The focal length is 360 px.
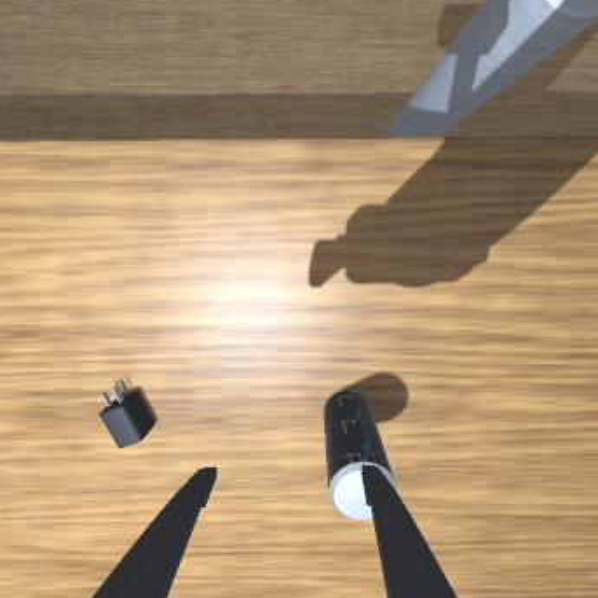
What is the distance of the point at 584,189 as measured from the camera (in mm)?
343

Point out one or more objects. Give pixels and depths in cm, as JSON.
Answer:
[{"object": "can", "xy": [351, 452], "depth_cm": 27.8}, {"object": "plug", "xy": [126, 417], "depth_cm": 36.8}]

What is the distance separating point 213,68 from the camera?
46.05 inches

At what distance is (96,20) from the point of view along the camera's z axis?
116.3 centimetres

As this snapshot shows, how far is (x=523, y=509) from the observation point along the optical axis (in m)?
0.41

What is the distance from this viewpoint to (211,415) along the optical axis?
404 millimetres

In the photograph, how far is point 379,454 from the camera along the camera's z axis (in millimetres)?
280

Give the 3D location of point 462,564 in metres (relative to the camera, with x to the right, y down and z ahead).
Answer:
(0.214, 0.344, 0.428)

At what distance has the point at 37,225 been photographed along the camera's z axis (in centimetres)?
37.4

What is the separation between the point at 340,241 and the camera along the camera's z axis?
0.36 metres

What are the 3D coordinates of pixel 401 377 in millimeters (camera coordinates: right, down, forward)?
(117, 89, 386)
